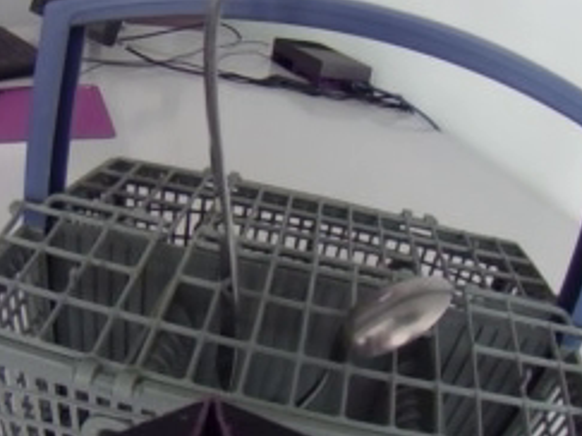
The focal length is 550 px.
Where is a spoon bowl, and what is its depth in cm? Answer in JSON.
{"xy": [398, 315], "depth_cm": 14.9}
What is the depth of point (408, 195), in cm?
60.0
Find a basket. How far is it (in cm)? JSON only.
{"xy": [94, 322], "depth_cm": 16.3}
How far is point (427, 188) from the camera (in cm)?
63.2
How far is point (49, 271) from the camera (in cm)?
18.1
